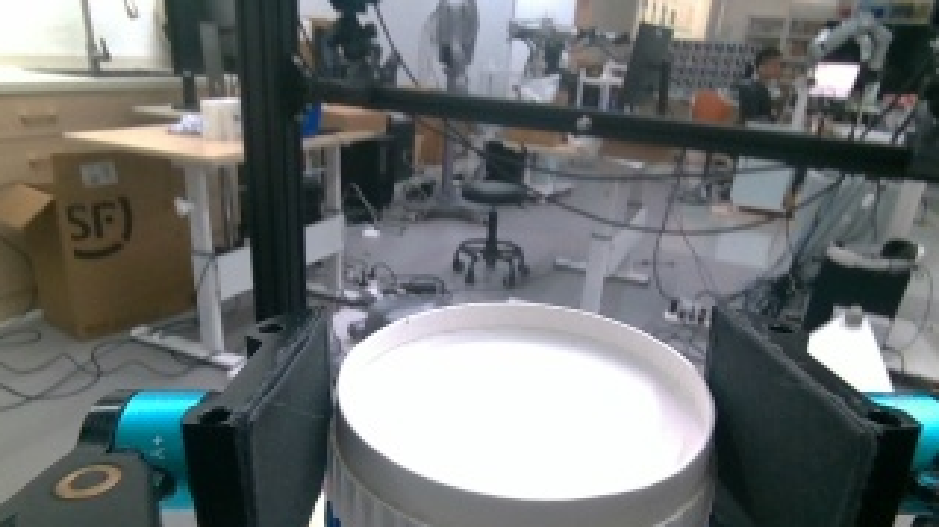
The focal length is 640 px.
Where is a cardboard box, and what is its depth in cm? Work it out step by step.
Pixel: (104, 234)
Opposite edges: (72, 153), (121, 329)
Size in the image = sqrt((121 - 72)**2 + (329 - 153)**2) = 183 px
Physical size ~ 65.0 cm
Depth = focal length * physical size / size in the image = 640 * 65.0 / 183 = 227.3 cm
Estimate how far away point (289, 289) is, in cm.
135.1
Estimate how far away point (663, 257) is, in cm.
348.6
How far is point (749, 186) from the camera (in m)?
3.693
